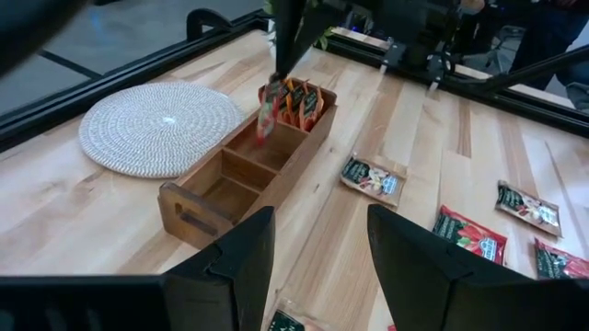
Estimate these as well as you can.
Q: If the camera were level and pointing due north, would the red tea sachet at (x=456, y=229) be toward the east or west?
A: east
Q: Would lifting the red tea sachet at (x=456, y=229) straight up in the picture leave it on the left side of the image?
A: no
